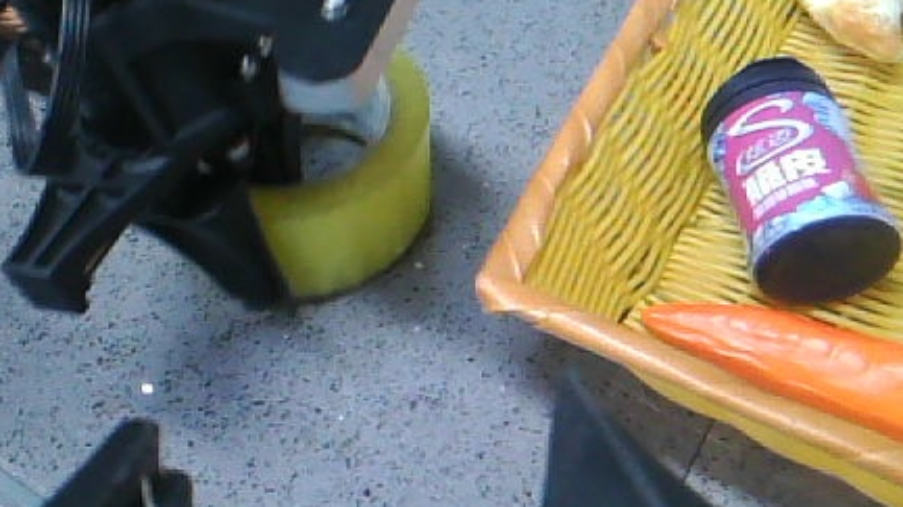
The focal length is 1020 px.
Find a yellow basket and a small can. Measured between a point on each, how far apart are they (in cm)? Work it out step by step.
Yellow basket: pixel (622, 228), depth ~ 36.1 cm
Small can: pixel (820, 234), depth ~ 33.3 cm
Difference across the image ~ 5.6 cm
Depth difference = 36.1 - 33.3 = 2.8 cm
Total distance = sqrt(difference across the image**2 + depth difference**2) = sqrt(5.6**2 + 2.8**2) = 6.3 cm
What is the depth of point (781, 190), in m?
0.34
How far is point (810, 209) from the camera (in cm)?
33.4
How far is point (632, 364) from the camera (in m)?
0.29
